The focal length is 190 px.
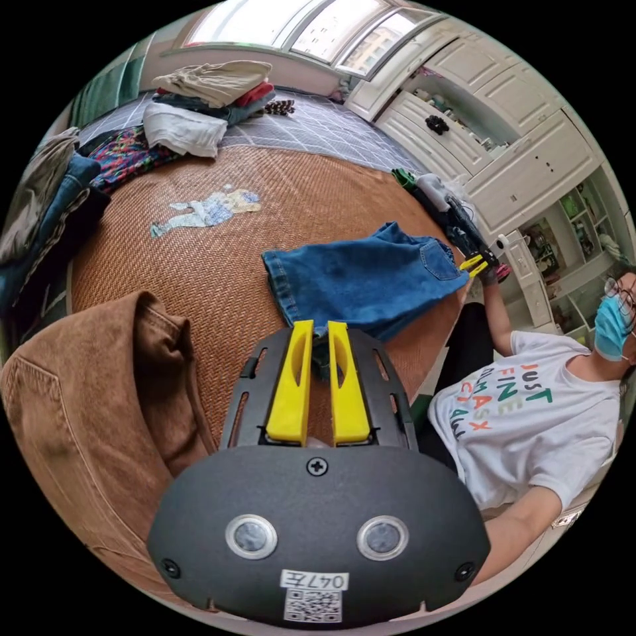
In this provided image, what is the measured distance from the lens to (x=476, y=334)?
0.865 meters

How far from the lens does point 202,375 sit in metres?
0.280

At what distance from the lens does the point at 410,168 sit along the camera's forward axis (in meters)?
1.805

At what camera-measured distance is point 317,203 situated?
60.3cm

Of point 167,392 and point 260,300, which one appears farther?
point 260,300

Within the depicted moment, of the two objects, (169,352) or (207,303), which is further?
(207,303)

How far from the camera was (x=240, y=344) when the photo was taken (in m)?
0.320

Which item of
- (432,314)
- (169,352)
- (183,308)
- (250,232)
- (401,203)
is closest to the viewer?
(169,352)

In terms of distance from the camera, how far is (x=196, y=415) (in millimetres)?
243

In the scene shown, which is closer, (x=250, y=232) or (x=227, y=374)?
(x=227, y=374)

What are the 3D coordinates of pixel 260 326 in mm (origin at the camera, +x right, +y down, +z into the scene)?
(-117, 8, 352)

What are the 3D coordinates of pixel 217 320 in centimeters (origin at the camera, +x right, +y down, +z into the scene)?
(-19.1, -0.3, 31.8)

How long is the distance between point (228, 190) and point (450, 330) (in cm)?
108.9

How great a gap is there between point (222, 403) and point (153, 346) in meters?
0.148

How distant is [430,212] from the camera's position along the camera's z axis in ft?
4.174

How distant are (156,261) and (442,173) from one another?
325.6cm

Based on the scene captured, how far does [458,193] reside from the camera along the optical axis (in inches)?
66.71

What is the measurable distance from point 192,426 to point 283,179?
0.784m

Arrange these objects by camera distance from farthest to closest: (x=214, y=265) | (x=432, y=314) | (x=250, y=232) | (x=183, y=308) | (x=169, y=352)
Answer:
(x=432, y=314) → (x=250, y=232) → (x=214, y=265) → (x=183, y=308) → (x=169, y=352)

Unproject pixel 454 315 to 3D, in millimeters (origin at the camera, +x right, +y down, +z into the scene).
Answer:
(751, -36, 880)

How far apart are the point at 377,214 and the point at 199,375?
37.18 inches

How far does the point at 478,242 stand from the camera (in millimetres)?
1260

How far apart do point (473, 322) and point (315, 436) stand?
1.139 metres
